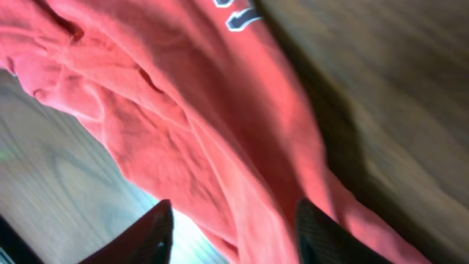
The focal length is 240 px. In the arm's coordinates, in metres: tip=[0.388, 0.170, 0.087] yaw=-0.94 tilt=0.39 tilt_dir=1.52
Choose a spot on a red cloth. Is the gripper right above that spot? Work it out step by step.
Red cloth: at (178, 87)
Where the gripper would land: (264, 163)
Offset right in the picture ~ -0.059 m
Offset up in the picture ~ 0.050 m
Picture right, in the arm's axes = (cos(yaw), sin(yaw)) = (cos(-0.94), sin(-0.94)) = (0.590, -0.808)
Picture up, in the arm's axes = (-sin(yaw), cos(yaw)) = (0.808, 0.590)
Move = offset right * picture right + offset up * picture up = -0.059 * (0.590, -0.808) + 0.050 * (0.808, 0.590) = (0.006, 0.077) m
New position = tip + move = (0.388, 0.170) + (0.006, 0.077) = (0.394, 0.247) m
Length of the move = sqrt(0.006**2 + 0.077**2) = 0.077 m
Lined up (within 0.02 m)? 0.077 >= 0.02, so no
